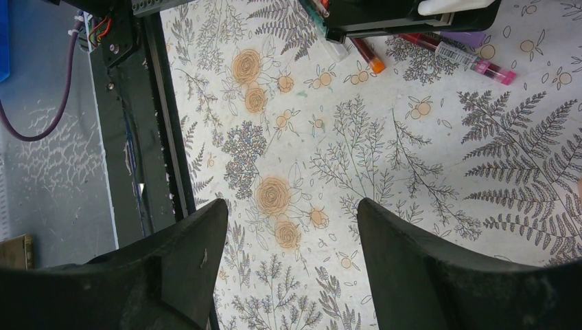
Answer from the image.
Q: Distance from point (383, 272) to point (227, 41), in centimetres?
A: Approx. 32.1 centimetres
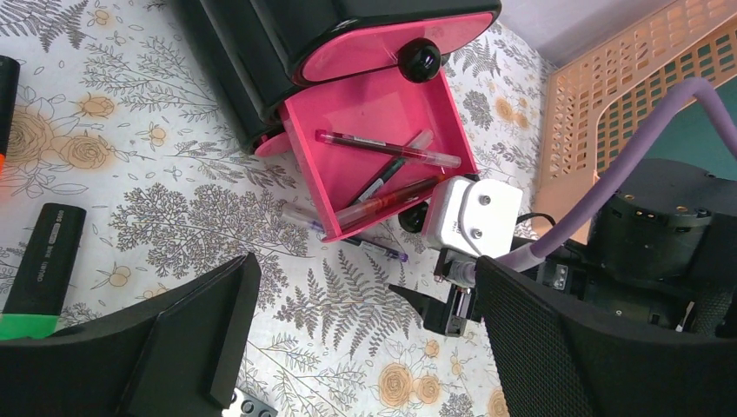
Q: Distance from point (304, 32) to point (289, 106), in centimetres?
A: Approx. 6.2 centimetres
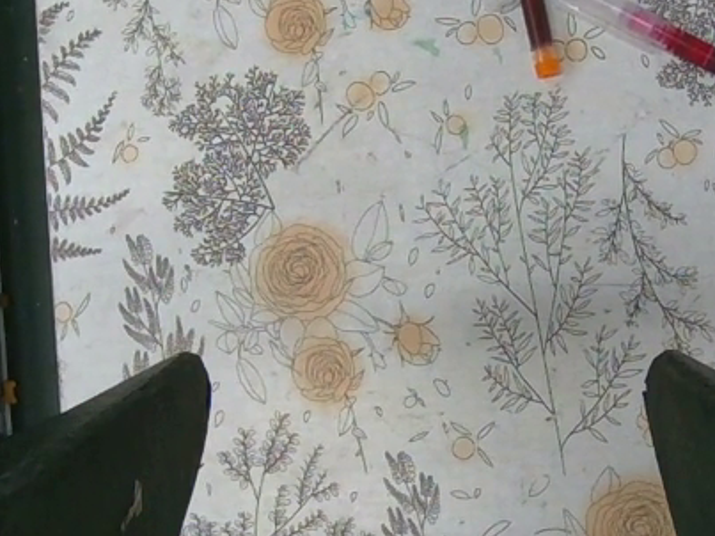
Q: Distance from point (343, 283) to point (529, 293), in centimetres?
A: Approx. 7.7 centimetres
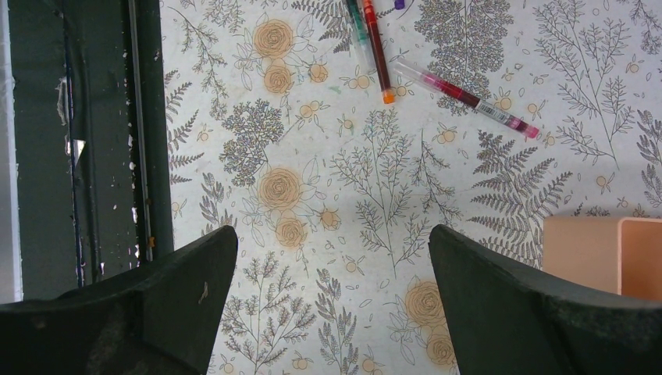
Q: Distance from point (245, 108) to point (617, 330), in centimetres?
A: Approx. 32.1 centimetres
